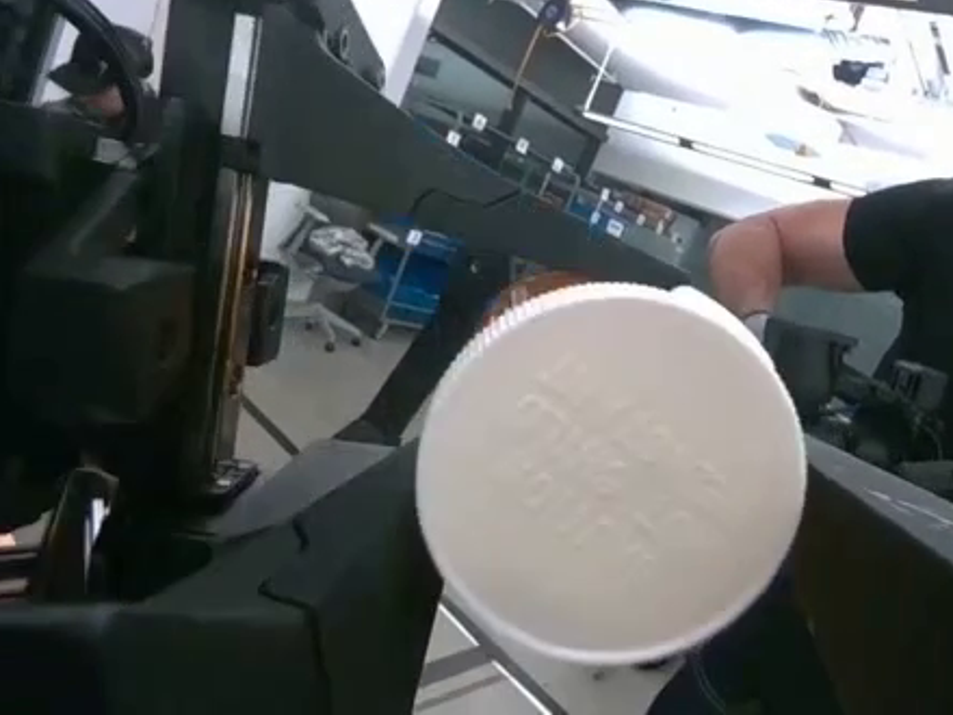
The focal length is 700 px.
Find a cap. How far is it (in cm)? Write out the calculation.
Position in the image: (614, 473)
Endpoints: (416, 474), (806, 474)
Size in the image = 806 − 416 = 390 px
Physical size ≈ 5.0 cm
Distance from the camera = focal length × physical size ÷ size in the image = 700 × 5.0 ÷ 390 = 9.0 cm
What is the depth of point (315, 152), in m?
0.115
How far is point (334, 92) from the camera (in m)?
0.114
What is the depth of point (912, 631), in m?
0.071
